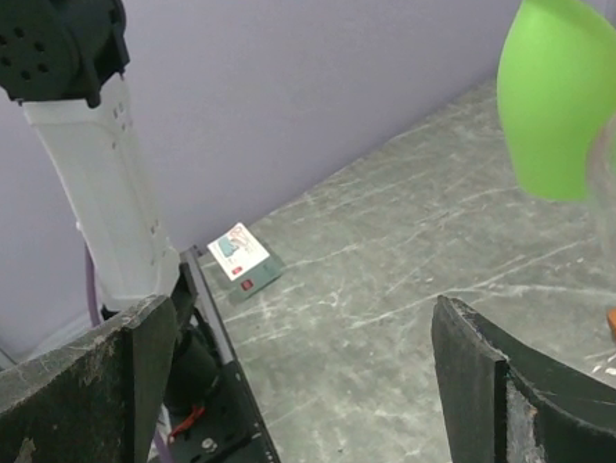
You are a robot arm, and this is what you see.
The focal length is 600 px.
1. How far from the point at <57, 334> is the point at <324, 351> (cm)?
44.1
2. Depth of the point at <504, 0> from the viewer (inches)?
35.0
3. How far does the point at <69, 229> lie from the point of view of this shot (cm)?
79.7
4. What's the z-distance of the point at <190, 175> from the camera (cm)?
82.7
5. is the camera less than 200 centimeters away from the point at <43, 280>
Yes.
